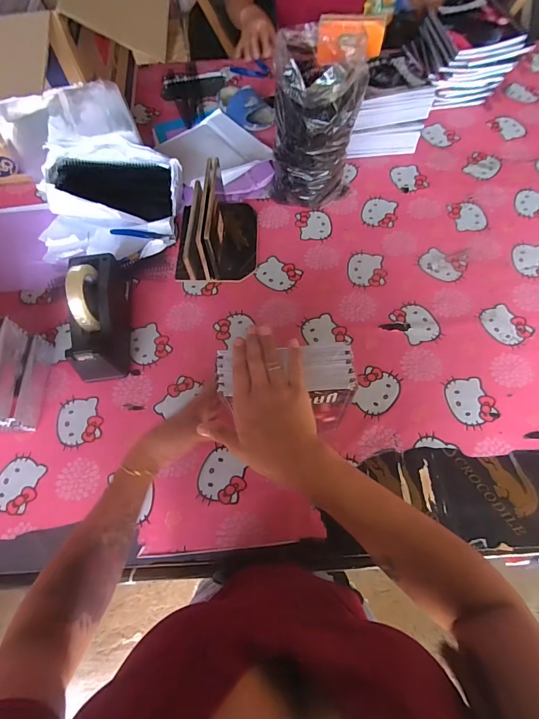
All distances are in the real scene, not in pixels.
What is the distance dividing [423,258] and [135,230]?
59.2 cm

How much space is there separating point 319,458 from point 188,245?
48.0 cm

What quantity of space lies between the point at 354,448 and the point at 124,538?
34.7cm

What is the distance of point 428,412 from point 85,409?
0.574 meters

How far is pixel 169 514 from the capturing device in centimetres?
55.7

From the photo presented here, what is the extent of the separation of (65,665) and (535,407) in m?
0.715

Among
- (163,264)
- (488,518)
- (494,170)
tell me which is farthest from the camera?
(494,170)

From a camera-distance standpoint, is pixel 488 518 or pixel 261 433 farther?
pixel 488 518

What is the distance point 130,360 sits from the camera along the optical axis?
2.162ft

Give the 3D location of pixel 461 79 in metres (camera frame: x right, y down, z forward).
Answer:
(0.460, -0.670, 0.887)

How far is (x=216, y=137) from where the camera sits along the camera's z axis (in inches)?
35.86

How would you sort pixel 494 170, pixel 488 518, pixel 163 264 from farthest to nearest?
1. pixel 494 170
2. pixel 163 264
3. pixel 488 518

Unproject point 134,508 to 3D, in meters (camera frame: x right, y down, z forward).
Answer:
(-0.163, 0.179, 0.446)

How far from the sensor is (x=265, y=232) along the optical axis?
78.2 centimetres

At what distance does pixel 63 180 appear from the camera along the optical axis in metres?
0.818

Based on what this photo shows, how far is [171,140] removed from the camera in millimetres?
911

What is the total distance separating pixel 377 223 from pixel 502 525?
59.4 cm

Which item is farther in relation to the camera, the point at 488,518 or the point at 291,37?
the point at 291,37

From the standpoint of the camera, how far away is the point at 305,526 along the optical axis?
1.770ft

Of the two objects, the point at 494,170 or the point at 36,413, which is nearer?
the point at 36,413

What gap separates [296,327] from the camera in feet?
2.225

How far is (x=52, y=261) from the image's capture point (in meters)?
0.767

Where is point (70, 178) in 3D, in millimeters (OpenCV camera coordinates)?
(-443, -404, 823)
